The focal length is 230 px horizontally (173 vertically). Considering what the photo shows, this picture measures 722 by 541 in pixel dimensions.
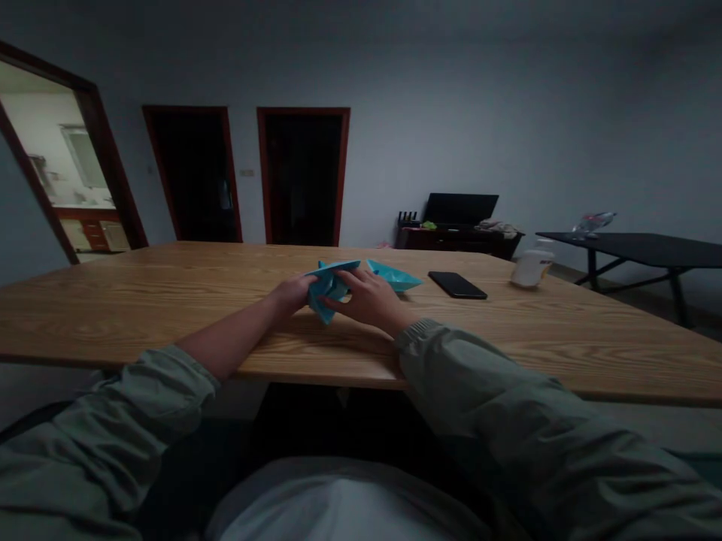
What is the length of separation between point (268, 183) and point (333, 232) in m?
0.992

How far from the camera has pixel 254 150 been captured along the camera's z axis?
7.049ft

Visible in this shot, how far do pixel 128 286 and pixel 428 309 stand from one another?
65.9cm

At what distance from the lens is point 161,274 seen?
53.3 cm

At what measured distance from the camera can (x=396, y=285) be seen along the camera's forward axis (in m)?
0.561

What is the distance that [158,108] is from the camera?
5.541ft

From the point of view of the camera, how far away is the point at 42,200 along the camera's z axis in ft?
3.925

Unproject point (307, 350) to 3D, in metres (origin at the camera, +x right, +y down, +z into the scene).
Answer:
(-0.077, 0.153, 0.333)

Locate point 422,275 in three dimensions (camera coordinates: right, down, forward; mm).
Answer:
(161, 17, 670)

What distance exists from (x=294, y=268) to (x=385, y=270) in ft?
0.842

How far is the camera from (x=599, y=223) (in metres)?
1.616

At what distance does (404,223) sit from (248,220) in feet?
5.564

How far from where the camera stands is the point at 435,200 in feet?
8.149

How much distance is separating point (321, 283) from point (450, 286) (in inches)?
14.13

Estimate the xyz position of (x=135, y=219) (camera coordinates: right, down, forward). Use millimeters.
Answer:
(-2160, -647, 1916)

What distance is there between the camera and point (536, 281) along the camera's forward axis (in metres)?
0.667

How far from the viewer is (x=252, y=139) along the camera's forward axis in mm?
2075
